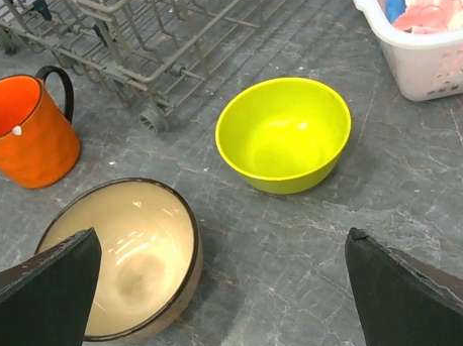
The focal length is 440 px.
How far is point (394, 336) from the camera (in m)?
0.107
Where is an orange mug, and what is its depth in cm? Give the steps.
Position in the image: (9, 107)
Endpoints: (6, 78), (37, 187)
Apparent span = sqrt((37 - 6)^2 + (187 - 78)^2) = 113 px
Actual span ≈ 11.3 cm
Distance = focal length * actual span / apparent span = 440 * 11.3 / 113 = 44.0 cm
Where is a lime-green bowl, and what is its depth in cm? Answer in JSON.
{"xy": [283, 124], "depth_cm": 41.6}
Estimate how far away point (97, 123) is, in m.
0.498
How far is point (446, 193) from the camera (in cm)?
35.6
